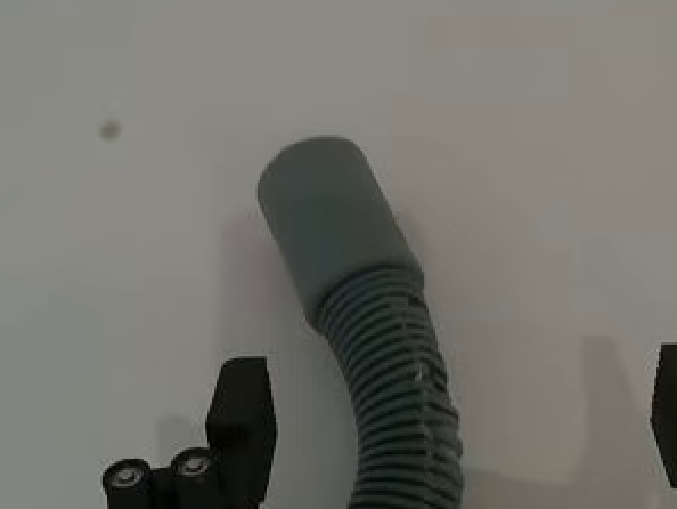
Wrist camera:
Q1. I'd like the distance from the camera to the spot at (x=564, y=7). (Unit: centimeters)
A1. 25.6 centimeters

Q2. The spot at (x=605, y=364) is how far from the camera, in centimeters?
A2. 20.1 centimeters

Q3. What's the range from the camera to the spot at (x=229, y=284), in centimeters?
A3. 21.5 centimeters

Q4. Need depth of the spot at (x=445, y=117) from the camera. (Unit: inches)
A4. 9.4 inches

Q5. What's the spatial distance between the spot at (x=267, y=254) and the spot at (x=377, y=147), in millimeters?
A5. 41 millimeters

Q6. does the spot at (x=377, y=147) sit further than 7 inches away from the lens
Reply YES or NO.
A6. YES

